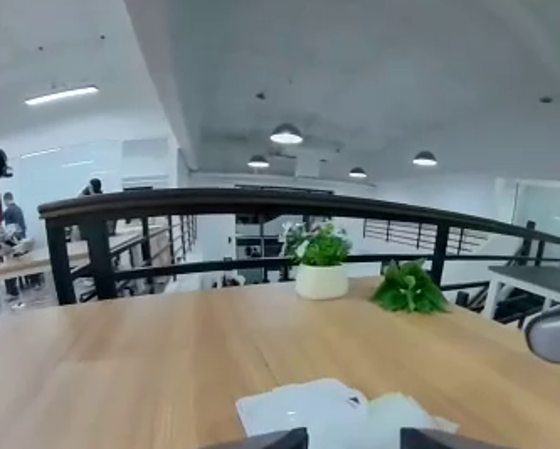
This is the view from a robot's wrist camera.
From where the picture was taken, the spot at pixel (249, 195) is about 0.84 metres away.
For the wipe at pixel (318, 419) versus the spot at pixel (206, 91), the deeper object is the spot at pixel (206, 91).
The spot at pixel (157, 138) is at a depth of 4.95 metres.
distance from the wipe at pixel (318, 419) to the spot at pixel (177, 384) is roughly 0.22 metres
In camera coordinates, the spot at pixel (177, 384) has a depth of 0.27 metres.
